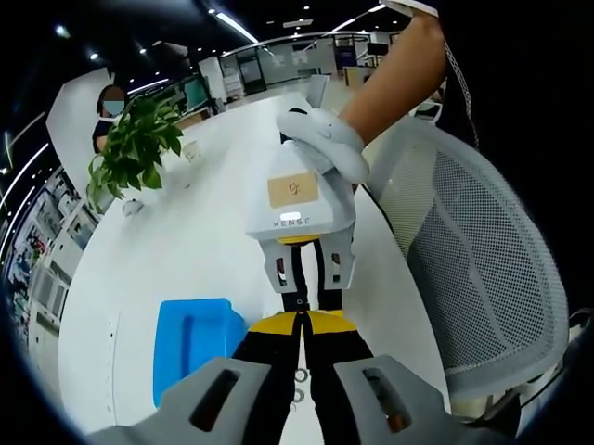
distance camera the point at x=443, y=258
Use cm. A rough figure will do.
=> 24 centimetres from the camera.
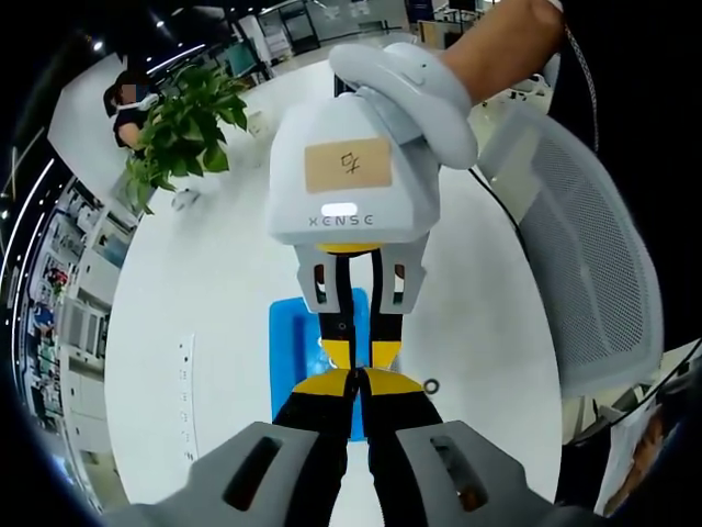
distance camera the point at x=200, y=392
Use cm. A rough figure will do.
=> 29 centimetres from the camera.
